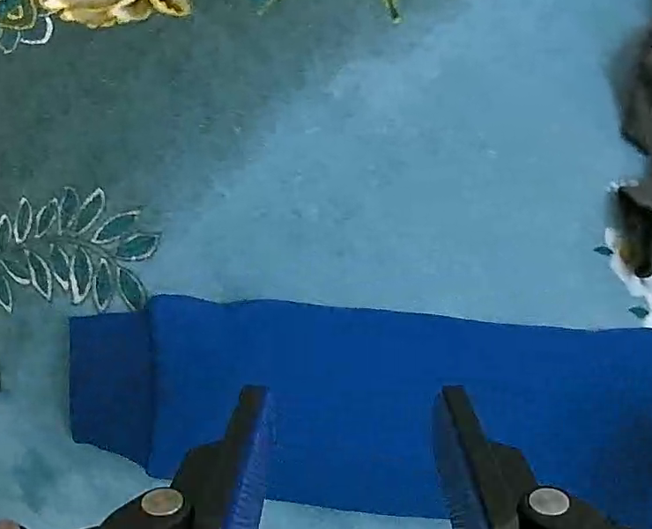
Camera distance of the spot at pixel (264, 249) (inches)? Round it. Somewhere near 12 in.
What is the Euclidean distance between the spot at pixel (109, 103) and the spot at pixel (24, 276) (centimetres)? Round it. Straight line: 11 cm.
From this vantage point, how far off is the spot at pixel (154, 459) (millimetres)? Its depth is about 254 mm.
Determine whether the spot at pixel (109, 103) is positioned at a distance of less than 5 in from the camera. no
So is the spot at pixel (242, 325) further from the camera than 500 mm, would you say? no
